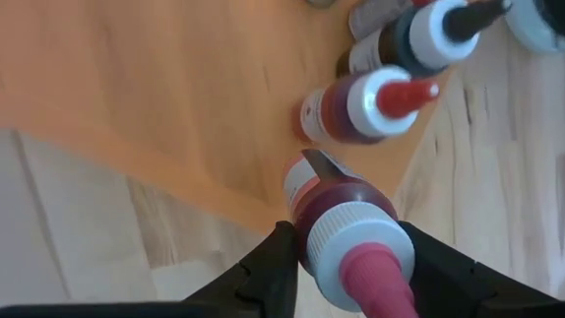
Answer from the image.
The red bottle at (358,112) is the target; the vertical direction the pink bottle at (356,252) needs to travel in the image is up.
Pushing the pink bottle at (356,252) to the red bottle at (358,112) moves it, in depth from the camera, farther
